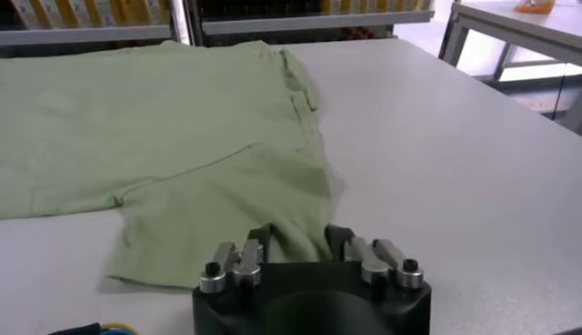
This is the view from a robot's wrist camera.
<question>Camera-to-spot at pixel x=531, y=227 range? I need it in cm. Roughly is fine.</question>
<answer>25</answer>
<question>Camera-to-spot at pixel x=77, y=284 range? I need it in cm. Roughly is fine.</question>
<answer>20</answer>
<question>Camera-to-spot at pixel x=503, y=322 range? I need it in cm. Roughly is fine.</question>
<answer>19</answer>
<question>Camera-to-spot at pixel x=431, y=191 range? I need it in cm. Roughly is fine.</question>
<answer>28</answer>
<question>Camera-to-spot at pixel x=15, y=238 range? I need it in cm. Roughly is fine.</question>
<answer>23</answer>
<question>Camera-to-spot at pixel x=514, y=203 range? I need it in cm. Roughly is fine.</question>
<answer>27</answer>
